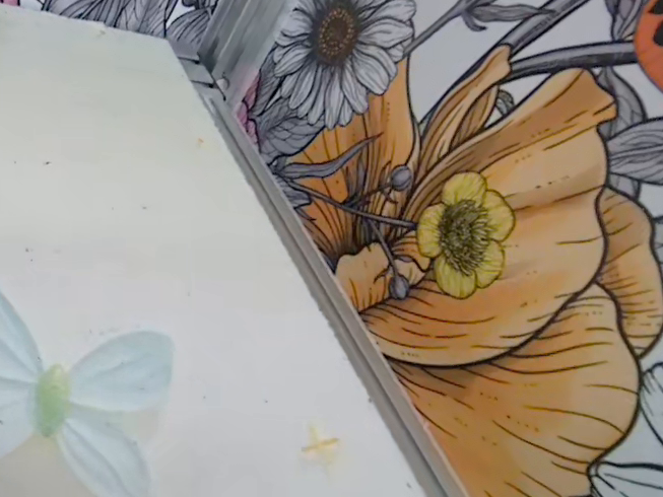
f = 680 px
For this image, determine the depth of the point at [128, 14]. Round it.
52 cm

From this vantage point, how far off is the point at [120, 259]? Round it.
32 cm

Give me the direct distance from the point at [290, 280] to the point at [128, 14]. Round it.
26 cm

